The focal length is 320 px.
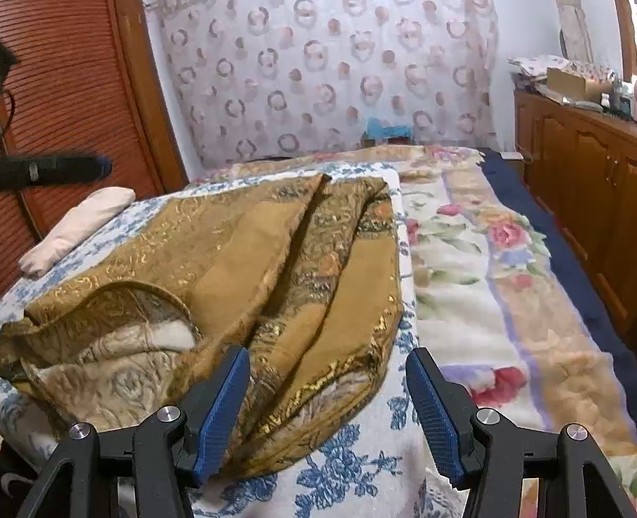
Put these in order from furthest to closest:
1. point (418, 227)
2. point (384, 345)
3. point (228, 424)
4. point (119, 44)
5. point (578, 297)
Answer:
point (119, 44) → point (418, 227) → point (578, 297) → point (384, 345) → point (228, 424)

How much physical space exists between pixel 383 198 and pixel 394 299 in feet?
0.51

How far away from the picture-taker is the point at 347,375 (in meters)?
0.15

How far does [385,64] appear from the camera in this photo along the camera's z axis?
1.76 m

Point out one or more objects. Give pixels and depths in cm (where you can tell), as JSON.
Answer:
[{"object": "cream pillow", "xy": [80, 225], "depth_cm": 47.9}, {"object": "bed", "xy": [482, 299], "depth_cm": 54.3}, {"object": "bunched gold cloth", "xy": [252, 288], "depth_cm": 19.5}, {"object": "wooden cabinets", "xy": [613, 204]}]

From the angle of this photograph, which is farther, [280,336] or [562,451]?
[280,336]

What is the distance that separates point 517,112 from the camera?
1680 millimetres

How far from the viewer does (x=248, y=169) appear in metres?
1.52

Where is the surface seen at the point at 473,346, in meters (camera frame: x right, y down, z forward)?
(0.248, 0.139, 0.460)

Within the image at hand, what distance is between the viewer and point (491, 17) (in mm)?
1377

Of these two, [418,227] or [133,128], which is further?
[133,128]

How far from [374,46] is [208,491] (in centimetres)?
219.2

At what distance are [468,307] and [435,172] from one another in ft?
2.42

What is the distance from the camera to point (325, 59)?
5.929 feet

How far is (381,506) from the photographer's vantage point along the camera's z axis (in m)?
0.10

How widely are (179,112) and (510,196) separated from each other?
7.549 ft

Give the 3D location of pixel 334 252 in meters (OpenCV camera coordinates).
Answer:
(0.012, -0.005, 0.247)

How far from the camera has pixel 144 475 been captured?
1.98 inches
